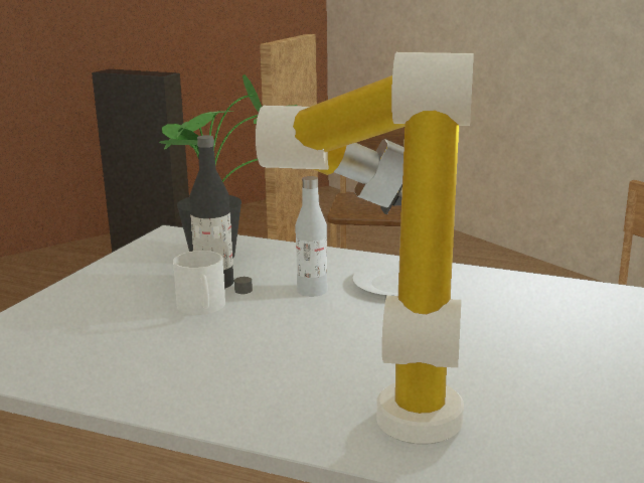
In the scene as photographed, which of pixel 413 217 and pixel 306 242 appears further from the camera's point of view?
pixel 306 242

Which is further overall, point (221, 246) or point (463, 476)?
point (221, 246)

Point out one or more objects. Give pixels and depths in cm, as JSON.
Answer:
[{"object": "bottle", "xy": [211, 209], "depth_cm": 152.4}, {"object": "mug", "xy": [199, 282], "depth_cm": 145.2}, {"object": "cap", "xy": [243, 285], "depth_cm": 155.3}]

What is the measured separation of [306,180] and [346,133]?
14.70 inches

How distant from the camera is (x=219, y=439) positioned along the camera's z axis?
1094mm

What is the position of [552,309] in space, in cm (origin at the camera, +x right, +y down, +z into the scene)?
(43.6, 12.8, 146.7)

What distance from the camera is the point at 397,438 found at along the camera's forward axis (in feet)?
3.528

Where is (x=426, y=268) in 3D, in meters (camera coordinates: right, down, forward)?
(0.137, 0.035, 1.031)

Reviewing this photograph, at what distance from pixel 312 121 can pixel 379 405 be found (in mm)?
416

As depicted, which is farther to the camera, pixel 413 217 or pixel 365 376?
pixel 365 376

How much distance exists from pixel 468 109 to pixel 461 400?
16.12 inches

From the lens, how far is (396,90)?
100.7 cm

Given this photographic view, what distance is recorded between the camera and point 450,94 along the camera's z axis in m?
0.996

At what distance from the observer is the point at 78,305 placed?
152.3 cm

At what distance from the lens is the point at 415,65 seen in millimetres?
1007

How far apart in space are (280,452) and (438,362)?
0.244m

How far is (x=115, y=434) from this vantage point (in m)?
1.154

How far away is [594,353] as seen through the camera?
1300 mm
